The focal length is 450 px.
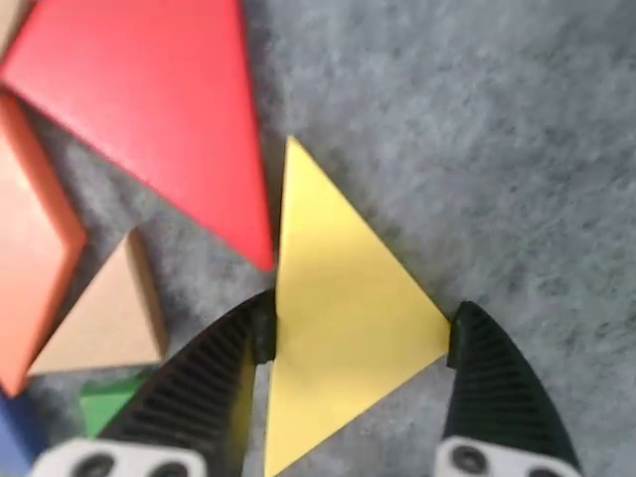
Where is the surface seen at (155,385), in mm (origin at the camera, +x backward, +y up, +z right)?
(-89, -30, -31)

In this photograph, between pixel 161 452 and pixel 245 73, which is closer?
pixel 161 452

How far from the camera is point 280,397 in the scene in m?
0.121

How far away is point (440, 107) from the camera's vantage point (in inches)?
3.94

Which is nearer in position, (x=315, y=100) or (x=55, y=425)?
(x=315, y=100)

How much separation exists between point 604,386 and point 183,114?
0.134m

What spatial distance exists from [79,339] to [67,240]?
0.025 meters

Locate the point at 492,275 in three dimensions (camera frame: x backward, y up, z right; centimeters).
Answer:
(-11.5, -1.1, 4.6)

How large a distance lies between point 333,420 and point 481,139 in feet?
0.271

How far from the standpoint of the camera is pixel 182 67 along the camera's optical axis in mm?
92

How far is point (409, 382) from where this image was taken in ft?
0.411

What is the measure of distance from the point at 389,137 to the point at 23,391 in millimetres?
118

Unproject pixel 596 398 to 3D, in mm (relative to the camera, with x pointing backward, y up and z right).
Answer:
(-130, -48, 82)

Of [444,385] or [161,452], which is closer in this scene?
[161,452]

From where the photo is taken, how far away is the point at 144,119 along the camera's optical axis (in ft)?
0.311

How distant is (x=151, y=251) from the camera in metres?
0.110

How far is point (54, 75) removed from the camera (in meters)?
0.091

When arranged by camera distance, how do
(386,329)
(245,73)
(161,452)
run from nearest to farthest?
1. (161,452)
2. (245,73)
3. (386,329)

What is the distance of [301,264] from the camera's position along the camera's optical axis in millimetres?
108

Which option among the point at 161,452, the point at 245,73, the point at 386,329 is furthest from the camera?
the point at 386,329

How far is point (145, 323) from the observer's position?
0.358ft

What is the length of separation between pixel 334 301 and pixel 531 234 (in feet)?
0.168

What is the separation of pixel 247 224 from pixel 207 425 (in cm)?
4.3
